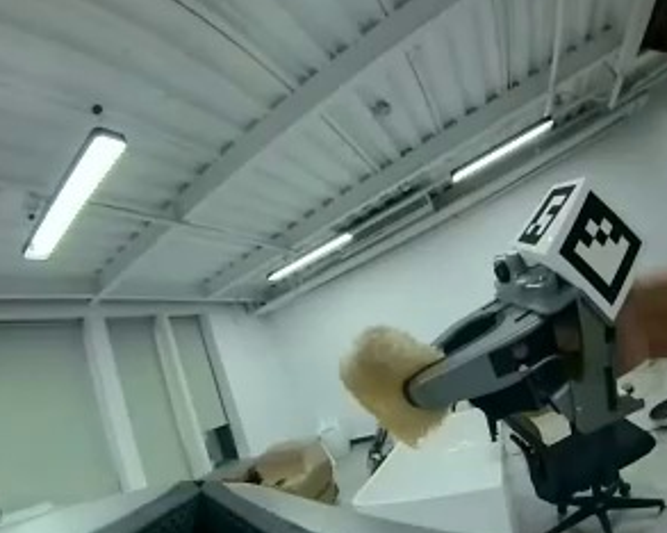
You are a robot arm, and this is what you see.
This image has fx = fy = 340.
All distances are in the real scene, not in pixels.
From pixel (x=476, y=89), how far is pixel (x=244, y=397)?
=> 453.0 centimeters
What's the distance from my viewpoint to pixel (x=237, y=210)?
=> 334.1 centimeters
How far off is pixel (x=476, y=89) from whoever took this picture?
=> 317.5 centimeters
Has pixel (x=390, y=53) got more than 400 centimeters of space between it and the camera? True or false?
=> false
